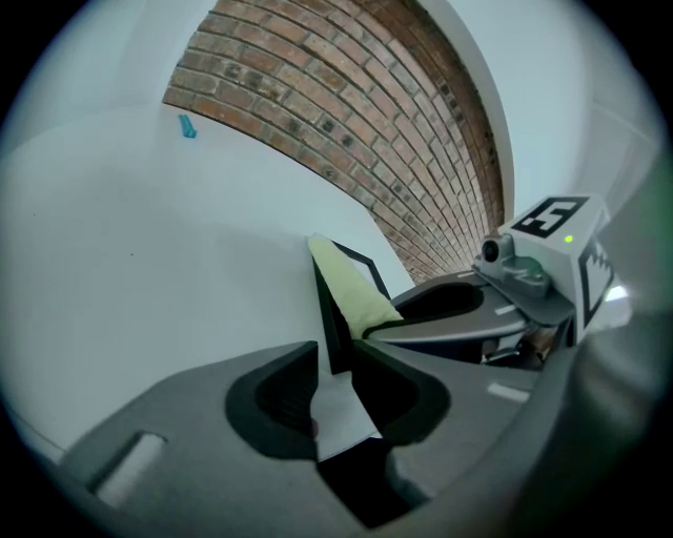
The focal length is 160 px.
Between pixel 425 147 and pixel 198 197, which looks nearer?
pixel 198 197

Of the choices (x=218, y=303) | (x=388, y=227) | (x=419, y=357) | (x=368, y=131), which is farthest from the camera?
(x=388, y=227)

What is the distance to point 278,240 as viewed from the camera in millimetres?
158

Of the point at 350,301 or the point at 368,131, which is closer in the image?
the point at 350,301

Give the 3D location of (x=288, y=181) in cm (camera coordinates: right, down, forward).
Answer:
(-9.4, -17.0, 28.8)

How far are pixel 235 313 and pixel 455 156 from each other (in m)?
0.91

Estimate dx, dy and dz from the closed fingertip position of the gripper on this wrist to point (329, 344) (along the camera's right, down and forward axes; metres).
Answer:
(-0.013, 0.007, 0.006)

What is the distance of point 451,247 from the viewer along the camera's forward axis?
1.05 metres

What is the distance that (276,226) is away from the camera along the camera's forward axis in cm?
17.1

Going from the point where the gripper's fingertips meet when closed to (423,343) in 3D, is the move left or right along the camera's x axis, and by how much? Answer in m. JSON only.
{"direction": "right", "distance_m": 0.043}

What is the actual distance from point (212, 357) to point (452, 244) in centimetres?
135.1

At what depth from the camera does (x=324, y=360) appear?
105 millimetres

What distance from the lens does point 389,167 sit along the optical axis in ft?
1.74

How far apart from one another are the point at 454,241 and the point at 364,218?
37.29 inches

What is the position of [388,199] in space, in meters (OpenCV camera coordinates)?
(0.229, -0.290, 0.637)

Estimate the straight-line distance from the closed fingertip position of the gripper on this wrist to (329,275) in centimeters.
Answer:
4.9

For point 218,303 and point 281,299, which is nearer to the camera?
point 218,303

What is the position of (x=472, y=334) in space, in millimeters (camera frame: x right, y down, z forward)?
(74, 37, 66)

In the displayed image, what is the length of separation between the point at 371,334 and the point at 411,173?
692 mm

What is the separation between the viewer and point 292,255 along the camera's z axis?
15.8 centimetres

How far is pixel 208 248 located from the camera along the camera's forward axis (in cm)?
10.1

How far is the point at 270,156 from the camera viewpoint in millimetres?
335

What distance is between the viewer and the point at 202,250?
96mm

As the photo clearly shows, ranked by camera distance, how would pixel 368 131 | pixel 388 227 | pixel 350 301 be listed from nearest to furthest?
1. pixel 350 301
2. pixel 368 131
3. pixel 388 227

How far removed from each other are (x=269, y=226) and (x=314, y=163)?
42.4 centimetres

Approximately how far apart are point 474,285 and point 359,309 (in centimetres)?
9.6

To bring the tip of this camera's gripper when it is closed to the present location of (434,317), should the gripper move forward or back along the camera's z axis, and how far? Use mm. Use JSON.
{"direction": "back", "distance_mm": 20}
